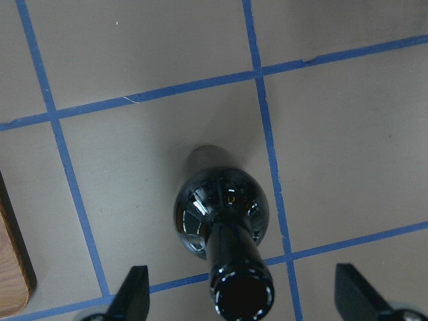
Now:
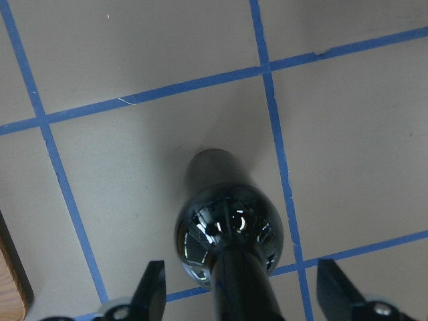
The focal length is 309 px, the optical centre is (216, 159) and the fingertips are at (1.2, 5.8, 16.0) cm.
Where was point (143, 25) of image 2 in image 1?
[147, 31]
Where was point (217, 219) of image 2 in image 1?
[210, 195]
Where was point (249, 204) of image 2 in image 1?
[240, 184]
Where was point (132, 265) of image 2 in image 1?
[131, 253]
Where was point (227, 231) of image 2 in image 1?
[219, 203]
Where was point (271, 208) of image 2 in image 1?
[260, 191]
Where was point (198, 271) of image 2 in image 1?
[196, 242]
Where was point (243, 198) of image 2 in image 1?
[235, 179]
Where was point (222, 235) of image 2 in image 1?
[214, 205]
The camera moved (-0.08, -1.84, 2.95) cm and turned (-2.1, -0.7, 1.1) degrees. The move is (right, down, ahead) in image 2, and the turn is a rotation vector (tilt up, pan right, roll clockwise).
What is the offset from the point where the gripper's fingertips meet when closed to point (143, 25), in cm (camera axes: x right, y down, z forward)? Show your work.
Match in image 1: (147, 31)
Lens distortion: small
With the camera's turn undone = (147, 31) rotated by (2.1, 0.7, -1.1) degrees = (147, 19)
Disparity in y = 19 − 25 = -6 px, too small to triangulate
Estimated depth ≈ 31.0 cm
Right of the camera = (x − centre x) × depth ÷ focal length = (143 − 216) × 31.0 ÷ 309 = -7.3 cm
Down from the camera = (y − centre y) × depth ÷ focal length = (25 − 159) × 31.0 ÷ 309 = -13.4 cm
Offset = (right, down, depth) − fingertips = (-7.3, -13.4, 31.0) − (1.2, 5.8, 16.0) = (-8.5, -19.2, 15.0) cm
Between the fingers? no
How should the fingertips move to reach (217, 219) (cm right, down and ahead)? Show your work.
Match in image 1: (210, 195)
Lens distortion: small
With the camera's turn undone = (210, 195) rotated by (2.1, 0.7, -1.1) degrees = (214, 184)
Disparity in y = 184 − 219 = -35 px
Pixels from centre = 184 − 159 = 25 px
Depth = (focal length × move down − pixels from centre × move ahead) ÷ disparity = (309 × (-1.84) − 25 × 2.95) ÷ (-35) = (-568.56 − 73.75) ÷ (-35) = -642.31 ÷ (-35) = 18.4 cm
Right of the camera = (x − centre x) × depth ÷ focal length = (217 − 216) × 18.4 ÷ 309 = 0.1 cm
Down from the camera = (y − centre y) × depth ÷ focal length = (219 − 159) × 18.4 ÷ 309 = 3.6 cm
Offset = (right, down, depth) − fingertips = (0.1, 3.6, 18.4) − (1.2, 5.8, 16.0) = (-1.1, -2.2, 2.4) cm
Between the fingers? no
